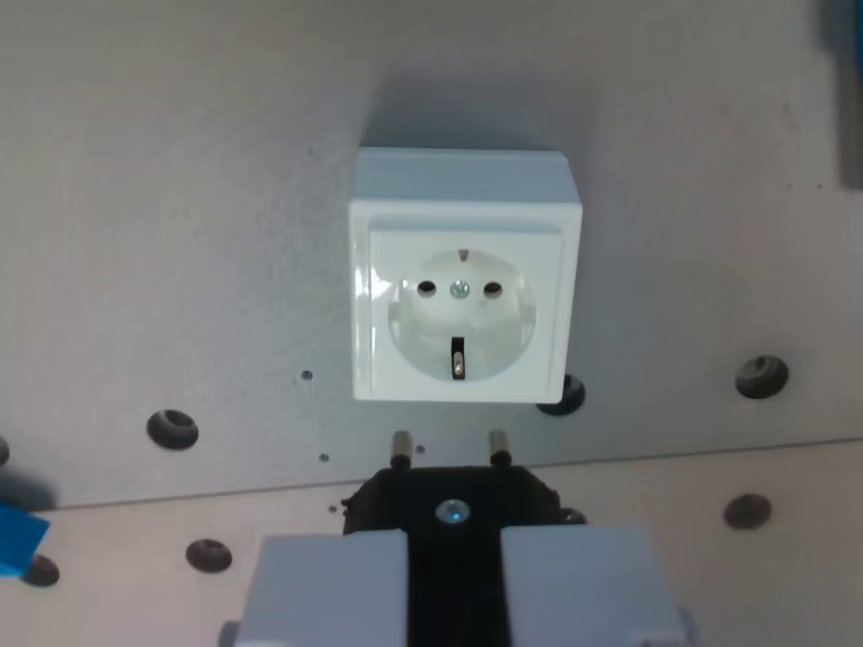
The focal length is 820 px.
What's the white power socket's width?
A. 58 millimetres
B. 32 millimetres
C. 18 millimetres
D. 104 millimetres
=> A
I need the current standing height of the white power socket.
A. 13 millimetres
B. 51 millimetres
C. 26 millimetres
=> B
